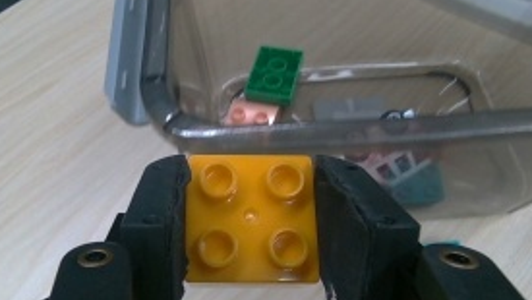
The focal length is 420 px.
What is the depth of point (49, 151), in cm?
31.0
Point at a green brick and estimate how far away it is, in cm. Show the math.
Pixel: (275, 72)
Edge pixels: (252, 69), (296, 83)
Size in the image = sqrt((296 - 252)**2 + (83 - 69)**2) = 46 px
Real size ~ 3.2 cm
Depth = focal length * real size / size in the image = 420 * 3.2 / 46 = 29.2 cm
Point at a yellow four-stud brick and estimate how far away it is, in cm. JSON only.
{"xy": [250, 221], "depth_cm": 10.6}
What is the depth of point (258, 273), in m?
0.101
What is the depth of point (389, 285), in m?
0.076
